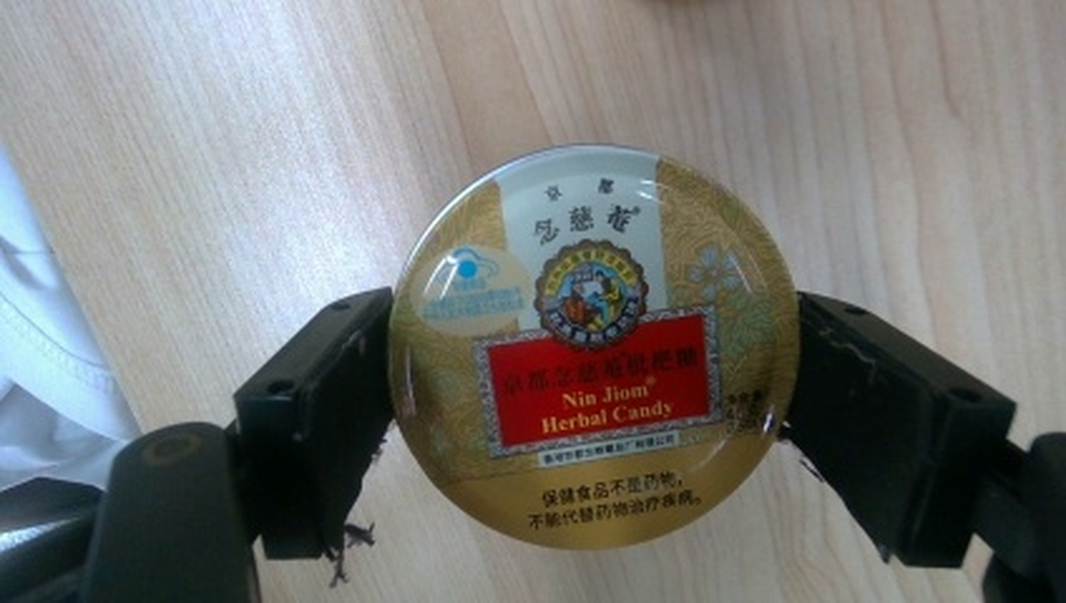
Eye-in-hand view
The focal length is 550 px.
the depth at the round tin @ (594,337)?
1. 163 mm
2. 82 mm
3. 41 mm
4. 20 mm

2. 82 mm

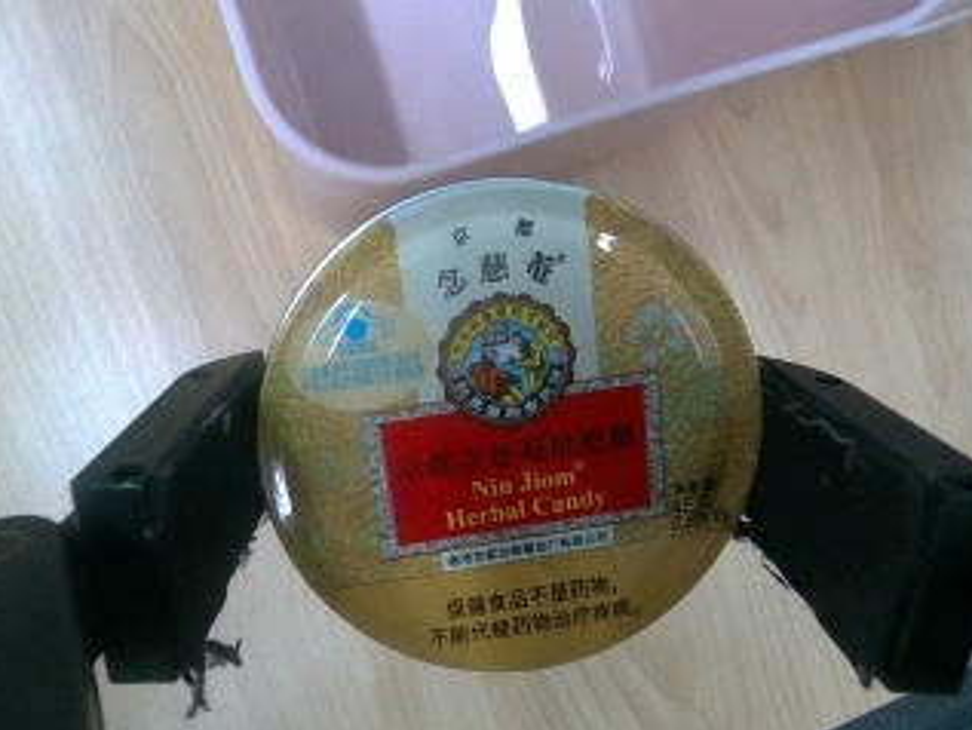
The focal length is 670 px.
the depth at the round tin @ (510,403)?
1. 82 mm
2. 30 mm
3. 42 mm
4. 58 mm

1. 82 mm

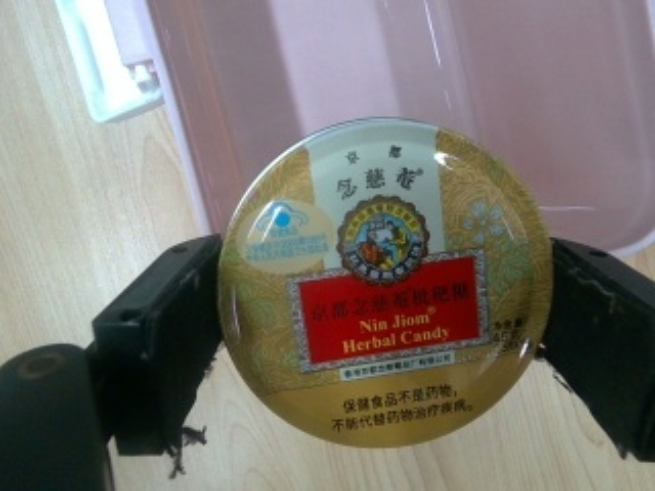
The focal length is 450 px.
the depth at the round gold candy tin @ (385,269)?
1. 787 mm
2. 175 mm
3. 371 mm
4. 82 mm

4. 82 mm

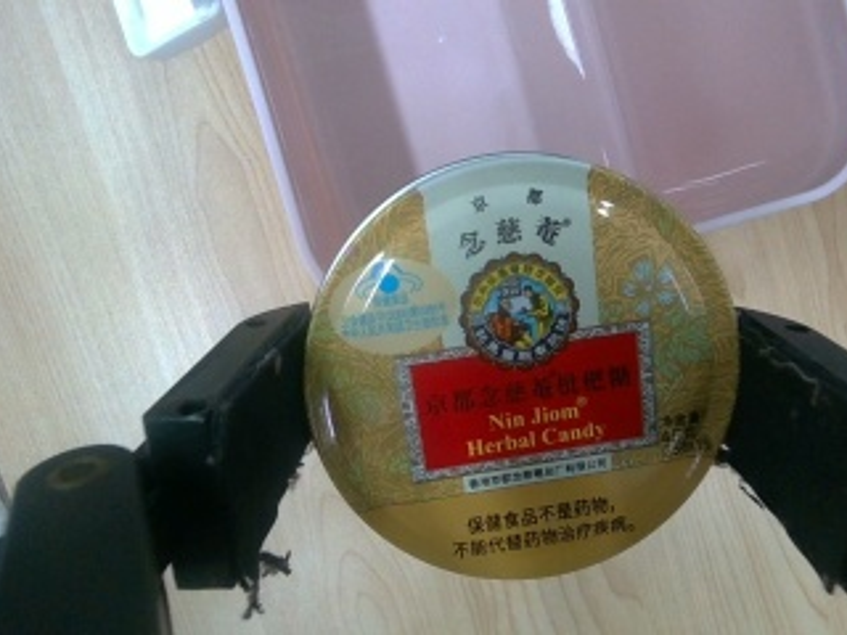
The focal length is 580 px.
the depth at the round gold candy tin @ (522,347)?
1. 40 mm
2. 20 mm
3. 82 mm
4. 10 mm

3. 82 mm

